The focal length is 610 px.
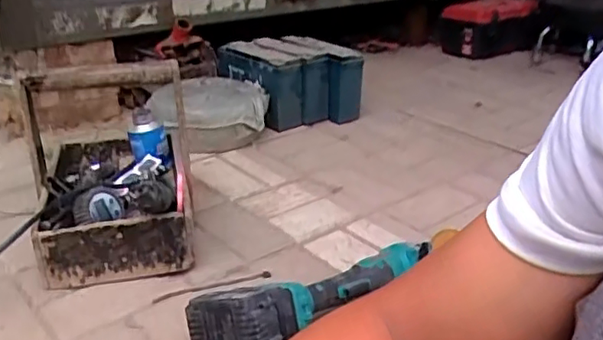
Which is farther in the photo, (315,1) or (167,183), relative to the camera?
(315,1)

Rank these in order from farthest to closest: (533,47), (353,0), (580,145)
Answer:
(533,47)
(353,0)
(580,145)

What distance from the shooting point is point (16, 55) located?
4.358 feet

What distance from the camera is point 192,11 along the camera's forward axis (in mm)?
1637

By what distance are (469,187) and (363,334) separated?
956 millimetres

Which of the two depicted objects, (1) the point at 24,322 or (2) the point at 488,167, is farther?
(2) the point at 488,167

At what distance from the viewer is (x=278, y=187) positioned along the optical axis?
122.9 centimetres

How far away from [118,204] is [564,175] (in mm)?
788

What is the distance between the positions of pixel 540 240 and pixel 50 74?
2.724 feet

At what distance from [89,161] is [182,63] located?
0.580 m

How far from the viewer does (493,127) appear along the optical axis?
1607mm

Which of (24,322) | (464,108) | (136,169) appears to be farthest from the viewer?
(464,108)

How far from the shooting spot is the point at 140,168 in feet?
3.424

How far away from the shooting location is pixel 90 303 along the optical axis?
85.6 centimetres

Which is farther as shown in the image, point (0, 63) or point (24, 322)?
point (0, 63)

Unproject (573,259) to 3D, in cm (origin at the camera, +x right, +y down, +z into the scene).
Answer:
(10.9, 3.6, 24.4)

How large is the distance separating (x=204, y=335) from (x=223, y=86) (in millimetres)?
897

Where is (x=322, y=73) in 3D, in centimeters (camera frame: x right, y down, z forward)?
(5.1, -23.4, 147.4)

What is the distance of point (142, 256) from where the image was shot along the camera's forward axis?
88.7 cm

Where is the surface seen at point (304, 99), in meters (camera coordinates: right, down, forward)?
(0.008, -0.169, 1.475)

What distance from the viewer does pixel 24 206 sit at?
3.631 feet

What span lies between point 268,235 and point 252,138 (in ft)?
1.322

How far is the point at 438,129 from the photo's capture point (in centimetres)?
156.4
